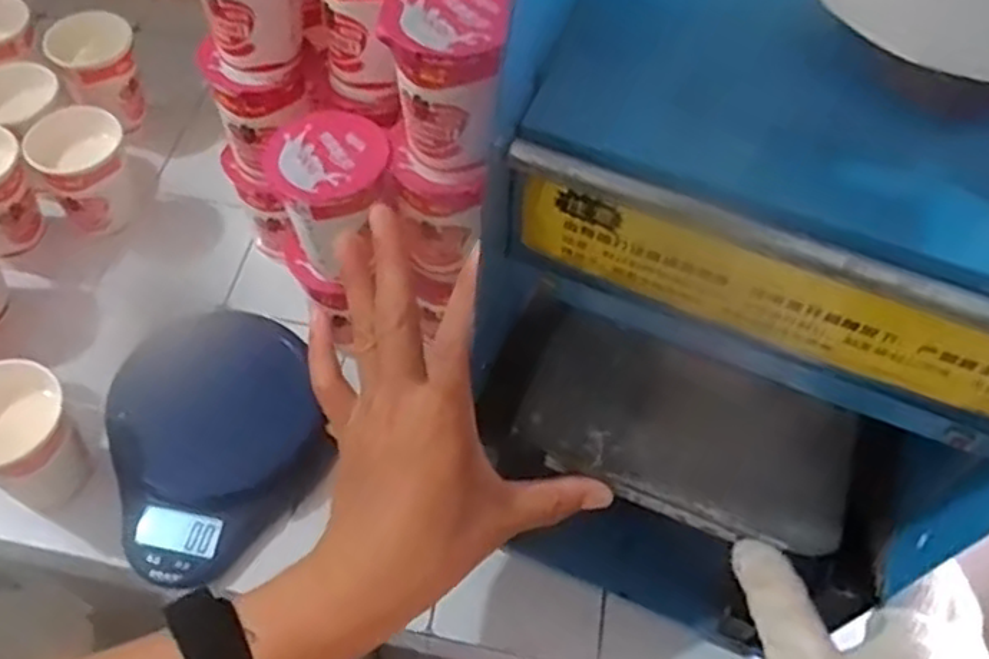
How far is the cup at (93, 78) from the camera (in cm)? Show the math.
Opposite edges: (124, 18), (124, 131)
Real size: about 9.3 cm
Size in the image = 131 - 18 = 113 px
Focal length: about 840 px
Distance = focal length * real size / size in the image = 840 * 9.3 / 113 = 69.1 cm
